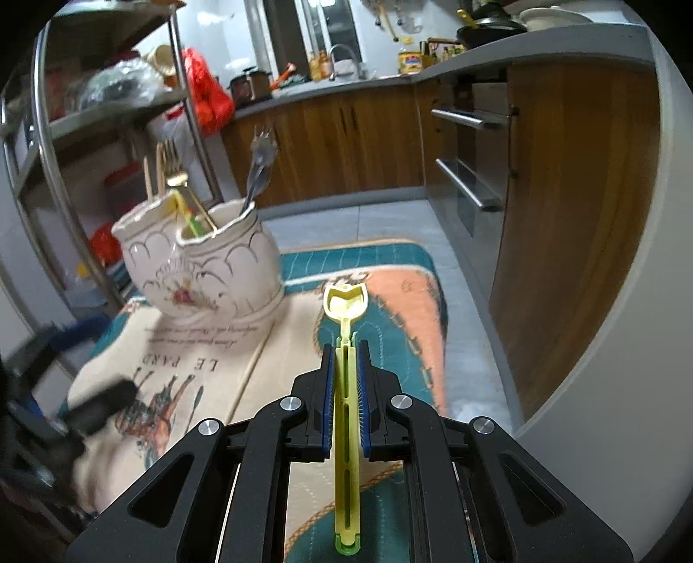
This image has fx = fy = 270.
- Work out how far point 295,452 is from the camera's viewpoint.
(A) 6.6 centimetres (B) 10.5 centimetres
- (A) 6.6 centimetres
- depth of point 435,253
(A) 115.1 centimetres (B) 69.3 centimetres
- (A) 115.1 centimetres
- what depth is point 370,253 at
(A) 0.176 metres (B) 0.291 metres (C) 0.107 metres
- (B) 0.291 metres
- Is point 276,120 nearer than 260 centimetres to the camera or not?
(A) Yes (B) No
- (A) Yes
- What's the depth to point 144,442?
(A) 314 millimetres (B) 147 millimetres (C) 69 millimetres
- (B) 147 millimetres
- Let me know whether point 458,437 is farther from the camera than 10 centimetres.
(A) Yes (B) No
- (B) No
